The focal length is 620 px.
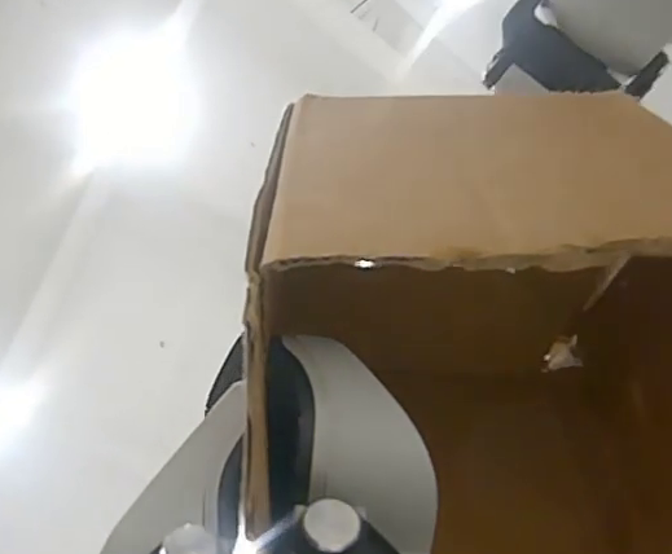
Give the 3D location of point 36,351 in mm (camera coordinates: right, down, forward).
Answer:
(-1786, 422, 3603)

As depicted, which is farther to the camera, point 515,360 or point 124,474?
point 124,474

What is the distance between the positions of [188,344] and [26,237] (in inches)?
46.98

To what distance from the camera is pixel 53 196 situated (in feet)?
12.03

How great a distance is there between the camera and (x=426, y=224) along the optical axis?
0.10m

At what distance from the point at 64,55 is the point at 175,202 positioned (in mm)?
1088

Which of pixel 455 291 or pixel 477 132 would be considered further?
pixel 455 291

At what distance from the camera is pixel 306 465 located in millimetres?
94

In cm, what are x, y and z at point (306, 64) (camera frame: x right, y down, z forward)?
(-15.9, -136.7, 423.7)

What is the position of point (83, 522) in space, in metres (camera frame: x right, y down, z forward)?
(-1.564, 1.551, 3.657)

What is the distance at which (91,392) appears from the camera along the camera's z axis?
370.1 cm

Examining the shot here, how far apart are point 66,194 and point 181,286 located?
900 mm

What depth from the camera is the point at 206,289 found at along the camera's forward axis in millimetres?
3971

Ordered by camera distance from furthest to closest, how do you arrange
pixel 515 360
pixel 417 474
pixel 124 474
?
pixel 124 474 > pixel 515 360 > pixel 417 474

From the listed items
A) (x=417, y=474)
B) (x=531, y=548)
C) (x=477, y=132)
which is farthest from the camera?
(x=531, y=548)

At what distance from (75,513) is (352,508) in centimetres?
416.2

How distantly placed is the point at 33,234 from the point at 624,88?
3.87 metres

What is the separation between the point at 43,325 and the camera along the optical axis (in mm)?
3609

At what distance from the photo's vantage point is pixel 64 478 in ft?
11.90

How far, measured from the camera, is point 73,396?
3.67m

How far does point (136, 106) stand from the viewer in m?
3.86

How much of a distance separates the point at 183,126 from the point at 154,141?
0.20 meters

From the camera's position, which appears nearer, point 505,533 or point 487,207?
point 487,207
